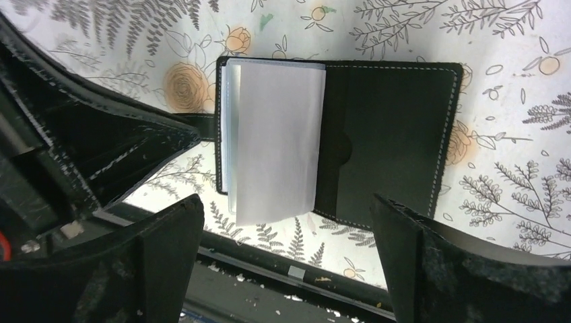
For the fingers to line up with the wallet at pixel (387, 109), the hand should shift 5.7 centimetres right.
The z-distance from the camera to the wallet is 16.6 centimetres.
